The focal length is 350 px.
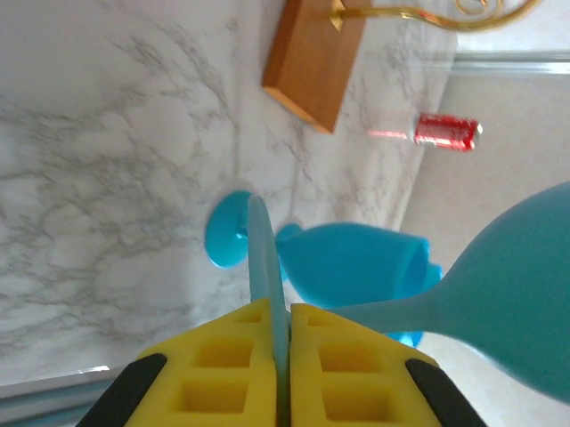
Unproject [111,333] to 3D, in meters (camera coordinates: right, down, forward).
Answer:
(-0.124, 0.087, 0.248)

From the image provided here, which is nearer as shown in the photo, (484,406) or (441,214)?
(484,406)

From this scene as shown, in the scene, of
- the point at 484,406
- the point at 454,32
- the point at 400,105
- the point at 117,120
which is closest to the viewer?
the point at 117,120

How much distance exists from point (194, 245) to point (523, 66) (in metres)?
0.87

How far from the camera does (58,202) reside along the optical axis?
7.80 inches

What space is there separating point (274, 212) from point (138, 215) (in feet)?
0.54

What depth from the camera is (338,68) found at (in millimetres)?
371

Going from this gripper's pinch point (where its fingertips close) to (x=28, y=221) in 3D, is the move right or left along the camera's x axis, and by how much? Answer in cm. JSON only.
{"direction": "left", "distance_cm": 14.0}

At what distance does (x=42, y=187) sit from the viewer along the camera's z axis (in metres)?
0.19

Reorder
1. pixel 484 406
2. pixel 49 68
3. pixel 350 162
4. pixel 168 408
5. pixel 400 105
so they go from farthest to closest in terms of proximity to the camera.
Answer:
pixel 484 406, pixel 400 105, pixel 350 162, pixel 49 68, pixel 168 408

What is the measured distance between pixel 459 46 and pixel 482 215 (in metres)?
0.42

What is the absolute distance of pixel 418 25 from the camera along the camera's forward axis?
0.59 meters

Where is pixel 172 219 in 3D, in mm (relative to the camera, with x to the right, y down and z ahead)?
(-86, 6, 268)

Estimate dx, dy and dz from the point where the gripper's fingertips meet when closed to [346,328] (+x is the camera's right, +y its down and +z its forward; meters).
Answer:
(0.012, -0.005, -0.021)

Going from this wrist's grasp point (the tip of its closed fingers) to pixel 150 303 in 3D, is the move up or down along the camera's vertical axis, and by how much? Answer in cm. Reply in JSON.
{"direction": "down", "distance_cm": 4.2}

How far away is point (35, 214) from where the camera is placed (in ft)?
0.62

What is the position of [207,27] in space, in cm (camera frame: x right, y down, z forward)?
(-5.6, -13.4, 25.0)

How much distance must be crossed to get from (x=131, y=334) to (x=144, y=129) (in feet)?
0.51

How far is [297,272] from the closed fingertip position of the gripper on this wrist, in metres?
0.16

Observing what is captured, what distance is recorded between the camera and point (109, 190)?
22.1 cm

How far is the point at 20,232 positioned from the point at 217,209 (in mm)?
146

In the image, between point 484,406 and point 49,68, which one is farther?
point 484,406

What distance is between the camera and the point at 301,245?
26.5 centimetres

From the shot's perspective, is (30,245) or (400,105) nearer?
(30,245)

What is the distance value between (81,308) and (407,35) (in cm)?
58.4

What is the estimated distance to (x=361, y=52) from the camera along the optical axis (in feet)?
1.47

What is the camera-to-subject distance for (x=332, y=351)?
70 millimetres
